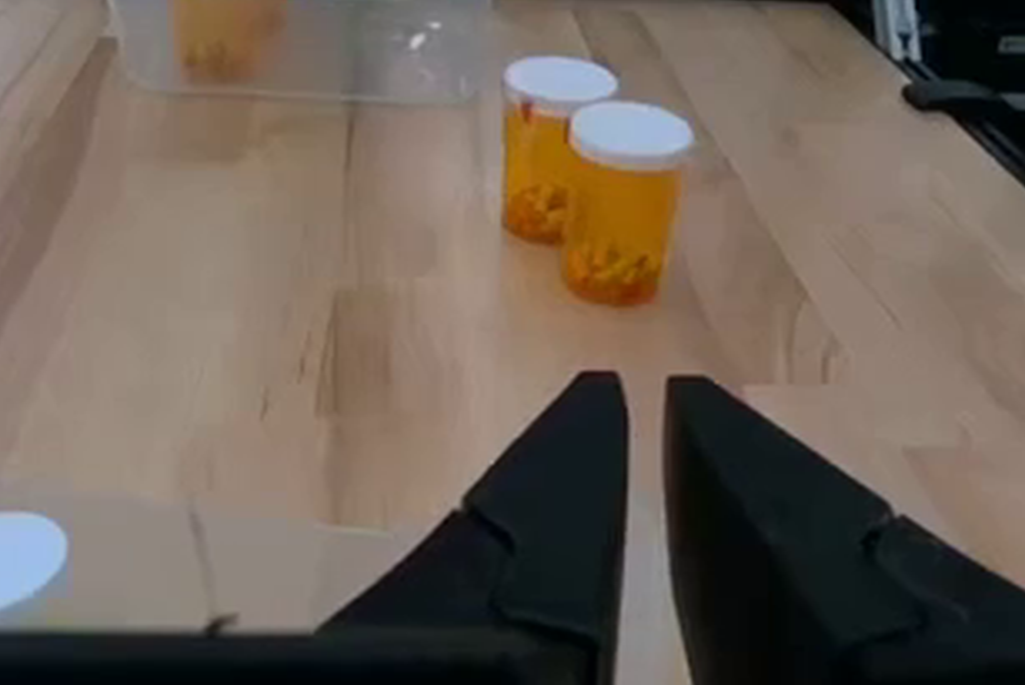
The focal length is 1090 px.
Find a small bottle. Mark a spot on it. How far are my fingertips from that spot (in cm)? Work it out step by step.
Where the fingertips would meet: pixel (663, 437), depth ≈ 11.0 cm
Small bottle: pixel (632, 142), depth ≈ 39.1 cm
Forward = object depth − fingertip depth = 39.1 − 11.0 = 28.1 cm
Right of the fingertips ≈ 1.5 cm
Down from the fingertips ≈ -5.7 cm
Straight-line distance = √(forward² + right² + down²) = √(28.1² + 1.5² + (-5.7)²) = 28.7 cm
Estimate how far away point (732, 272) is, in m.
0.451
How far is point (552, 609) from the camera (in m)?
0.061
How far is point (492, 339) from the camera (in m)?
0.396
